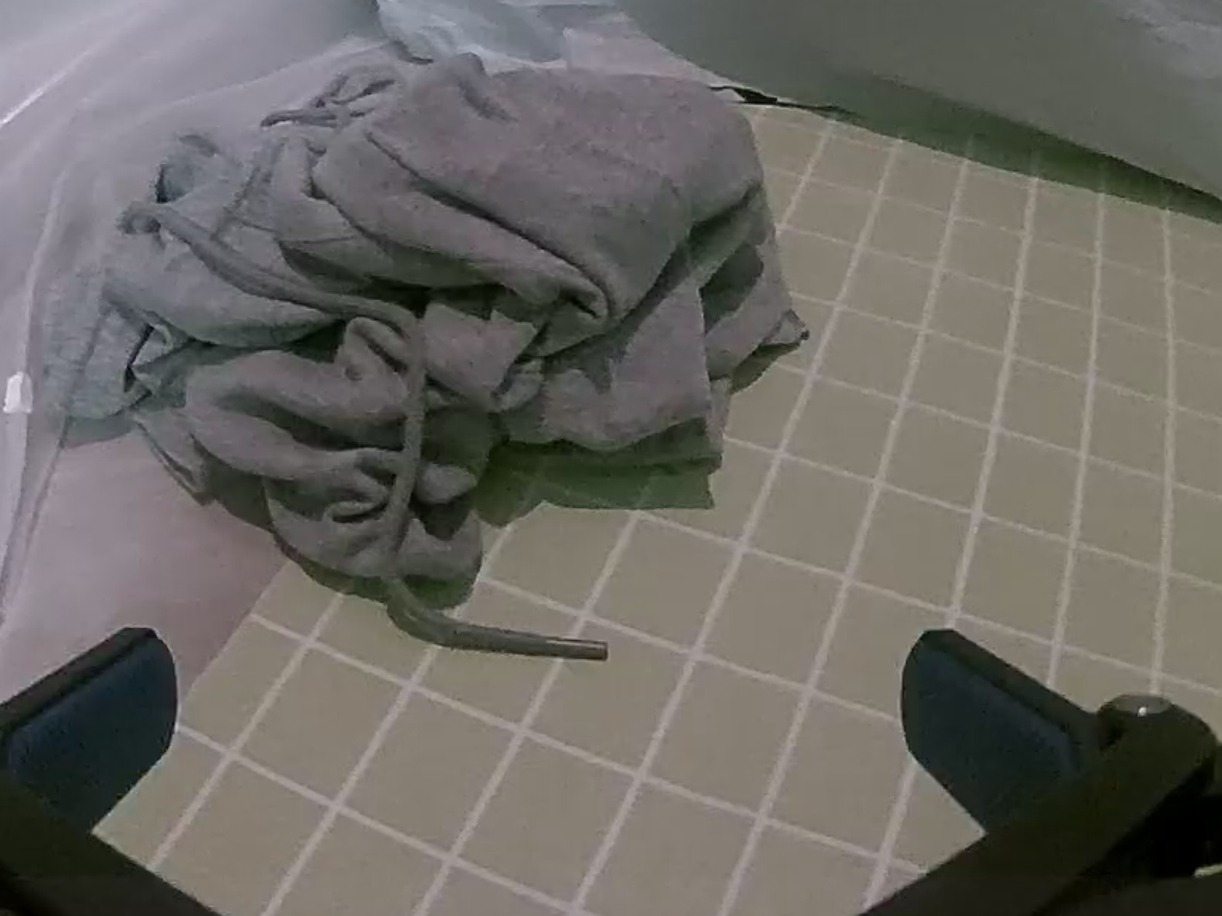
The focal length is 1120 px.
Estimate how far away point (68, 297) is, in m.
0.38
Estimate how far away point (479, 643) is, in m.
0.32
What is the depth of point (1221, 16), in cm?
41.5
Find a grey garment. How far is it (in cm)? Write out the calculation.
Pixel: (452, 260)
Edge pixels: (285, 547), (581, 73)
Size in the image = √((581 - 285)² + (547 - 73)²) = 559 px
True size ≈ 18.2 cm
Depth = focal length · true size / size in the image = 1120 · 18.2 / 559 = 36.5 cm
